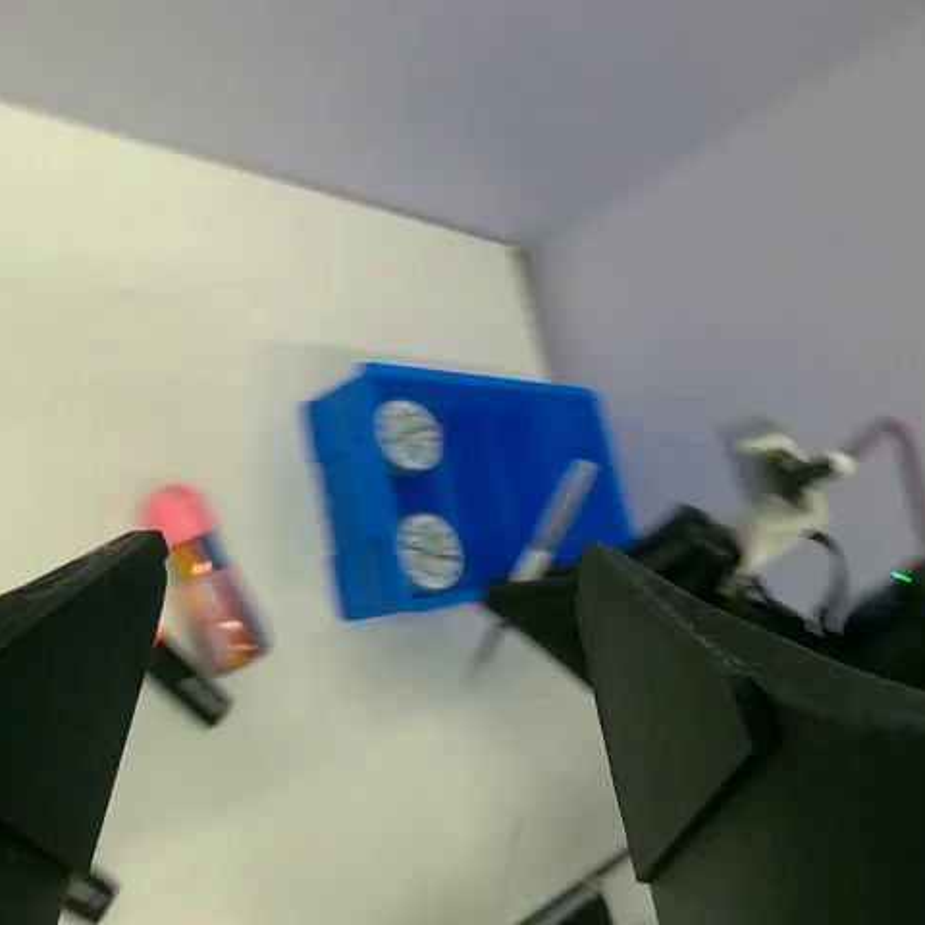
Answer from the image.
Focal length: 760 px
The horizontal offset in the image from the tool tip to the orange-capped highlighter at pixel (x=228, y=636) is 10.6 cm to the left.
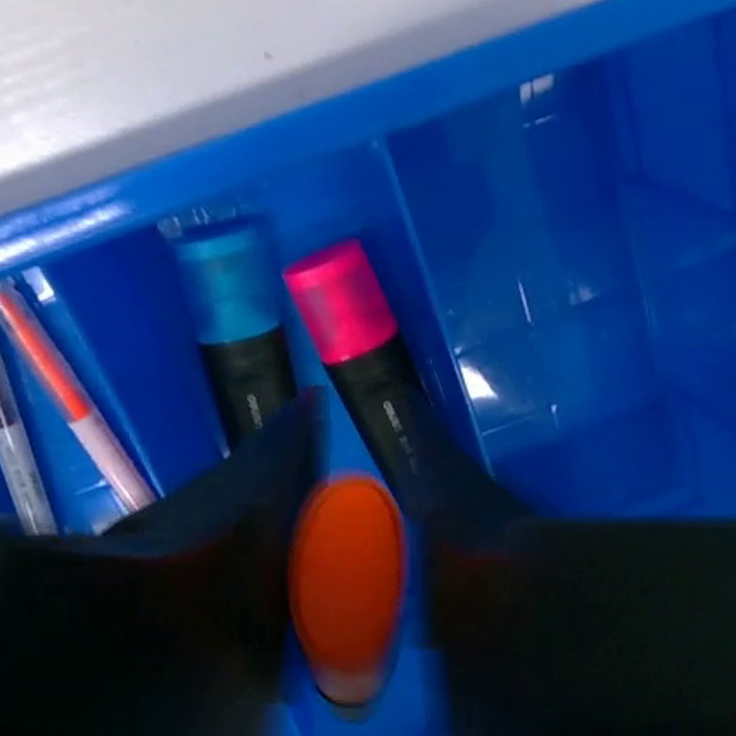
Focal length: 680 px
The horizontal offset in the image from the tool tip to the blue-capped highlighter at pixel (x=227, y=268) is 4.2 cm to the left.
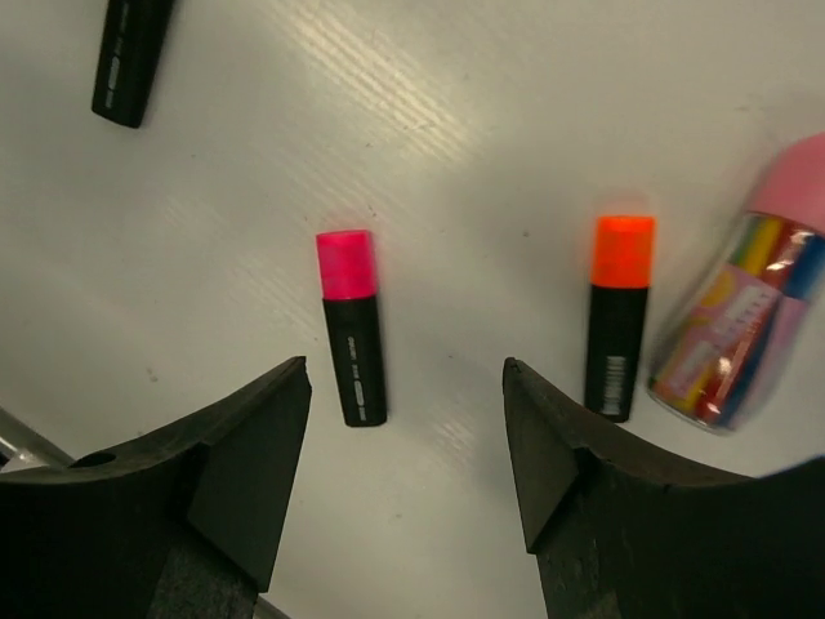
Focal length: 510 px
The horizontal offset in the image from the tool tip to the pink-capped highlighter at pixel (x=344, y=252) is 3.3 cm to the left.
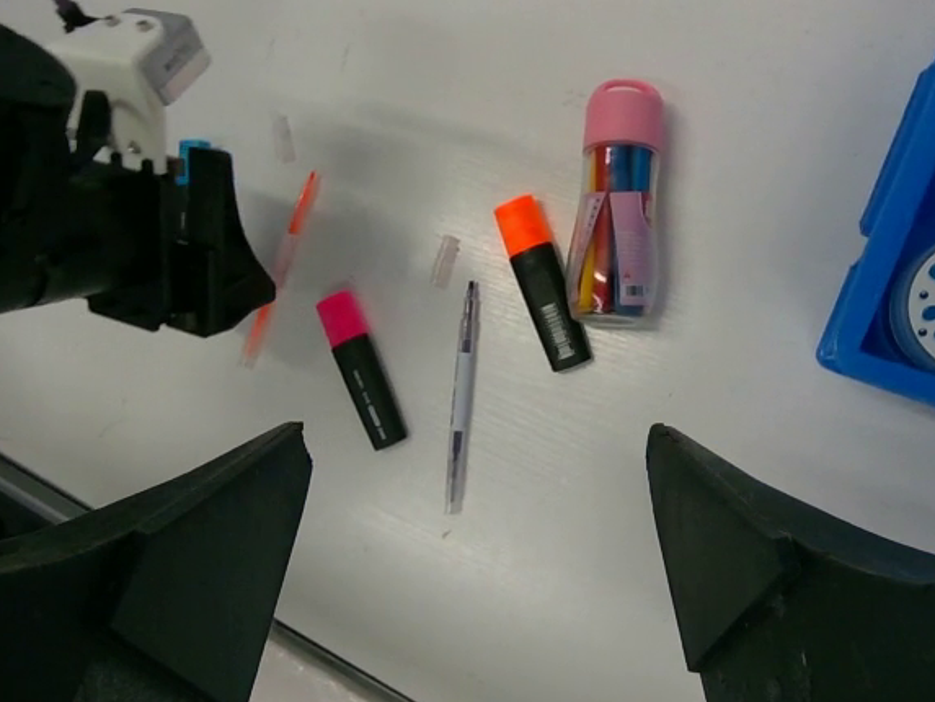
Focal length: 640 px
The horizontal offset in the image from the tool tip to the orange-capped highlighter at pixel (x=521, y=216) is 1.6 cm to the right.
